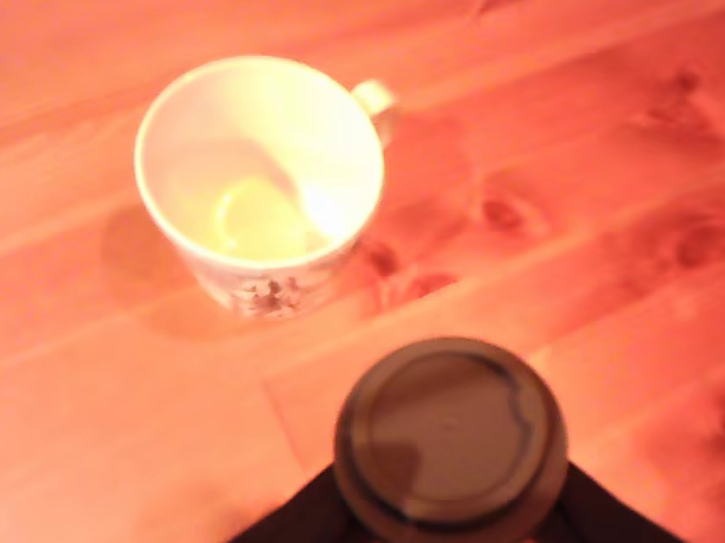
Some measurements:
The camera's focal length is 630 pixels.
Which one's nearer, the dark coffee capsule at pixel 451,444 or the coffee cup at pixel 260,173?
The dark coffee capsule

